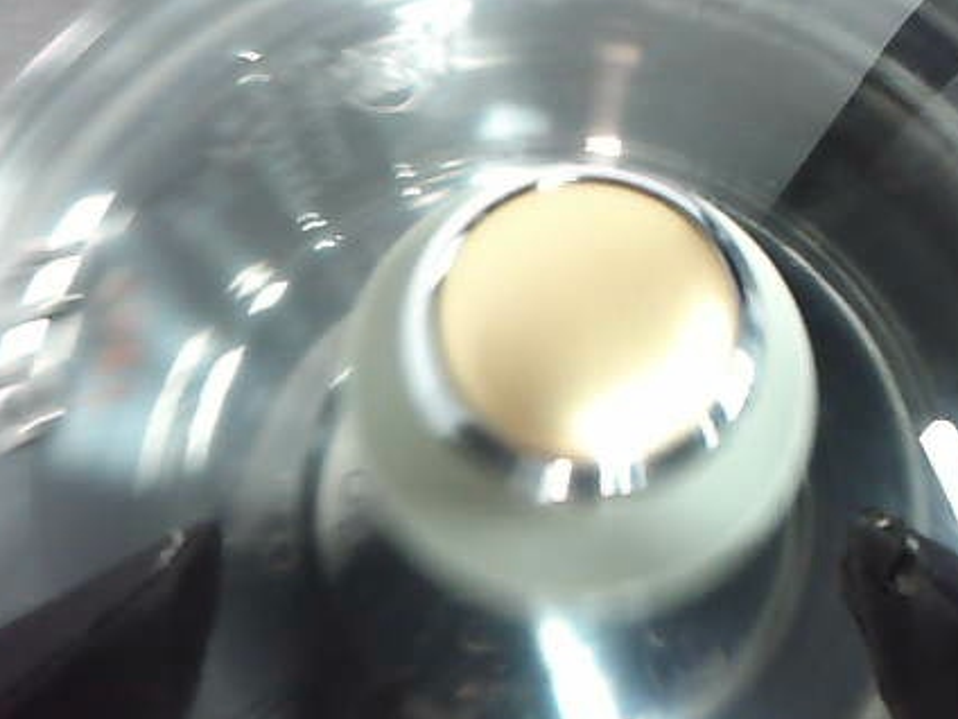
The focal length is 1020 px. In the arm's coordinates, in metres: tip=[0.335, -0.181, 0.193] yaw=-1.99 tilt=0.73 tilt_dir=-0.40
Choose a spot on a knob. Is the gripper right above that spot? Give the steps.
Knob: pixel (581, 387)
Spot straight below the gripper: (540, 561)
Error right in the picture ≈ 0.006 m
Error up in the picture ≈ 0.017 m
Picture right, in the arm's axes = (cos(yaw), sin(yaw)) = (cos(-1.99), sin(-1.99)) = (-0.407, -0.913)
Picture up, in the arm's axes = (-sin(yaw), cos(yaw)) = (0.913, -0.407)
Move = error right × picture right + error up × picture up = 0.006 × (-0.407, -0.913) + 0.017 × (0.913, -0.407) = (0.013, -0.012) m
Target = tip + move = (0.335, -0.181) + (0.013, -0.012) = (0.348, -0.193) m
Length of the move = √(0.013² + (-0.012)²) = 0.018 m
Lined up (within 0.02 m)? 0.018 < 0.02, so yes
